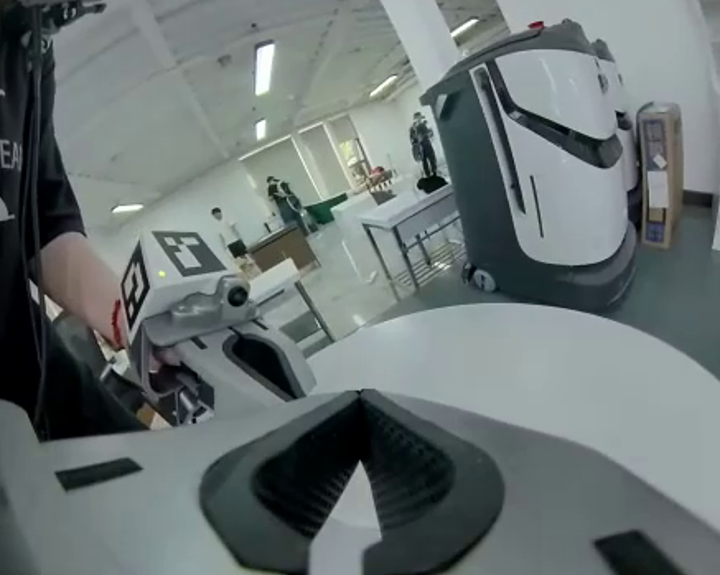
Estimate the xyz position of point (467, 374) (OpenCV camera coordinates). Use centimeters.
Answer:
(10.0, 8.3, 21.8)

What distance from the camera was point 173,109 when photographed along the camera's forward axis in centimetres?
230.6

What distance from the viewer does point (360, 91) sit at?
466.1 centimetres

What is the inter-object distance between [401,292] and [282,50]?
3.320m

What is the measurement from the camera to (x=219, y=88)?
2.442 meters

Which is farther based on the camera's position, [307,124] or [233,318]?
[307,124]

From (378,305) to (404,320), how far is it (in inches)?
73.31

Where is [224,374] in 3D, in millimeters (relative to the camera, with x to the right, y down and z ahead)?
(-78, 51, 131)

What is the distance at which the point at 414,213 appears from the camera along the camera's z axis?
56.39 inches

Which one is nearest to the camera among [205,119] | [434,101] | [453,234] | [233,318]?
[233,318]

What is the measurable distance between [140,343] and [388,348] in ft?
0.787

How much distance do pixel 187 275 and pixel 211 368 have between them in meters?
0.063

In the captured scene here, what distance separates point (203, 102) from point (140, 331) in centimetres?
405.5

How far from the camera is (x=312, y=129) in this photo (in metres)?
4.611

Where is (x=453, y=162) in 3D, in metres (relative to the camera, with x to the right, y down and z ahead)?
(0.427, -0.562, 1.003)

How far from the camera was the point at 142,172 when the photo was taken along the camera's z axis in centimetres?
327.7

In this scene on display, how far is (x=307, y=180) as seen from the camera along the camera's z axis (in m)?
4.953

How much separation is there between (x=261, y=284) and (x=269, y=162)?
433.6 centimetres

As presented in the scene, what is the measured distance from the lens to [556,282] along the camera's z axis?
2.807 feet

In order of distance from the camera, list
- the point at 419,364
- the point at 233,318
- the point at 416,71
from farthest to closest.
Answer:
the point at 416,71 > the point at 419,364 > the point at 233,318

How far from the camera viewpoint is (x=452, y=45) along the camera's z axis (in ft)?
3.570

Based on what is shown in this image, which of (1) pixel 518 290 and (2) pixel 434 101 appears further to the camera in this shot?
(1) pixel 518 290

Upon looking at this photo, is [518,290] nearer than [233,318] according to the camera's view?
No
